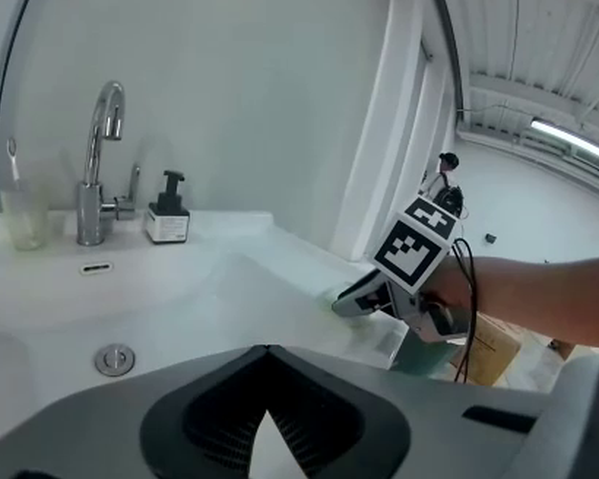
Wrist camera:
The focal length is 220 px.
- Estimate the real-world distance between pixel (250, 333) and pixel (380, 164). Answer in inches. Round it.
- 50 in
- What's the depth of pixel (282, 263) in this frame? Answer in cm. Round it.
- 50 cm
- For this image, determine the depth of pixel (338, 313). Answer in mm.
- 338 mm
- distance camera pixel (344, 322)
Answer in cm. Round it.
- 36 cm
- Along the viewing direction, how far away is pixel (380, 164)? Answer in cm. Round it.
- 132 cm
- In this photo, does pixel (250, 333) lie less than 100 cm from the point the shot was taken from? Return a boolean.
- true
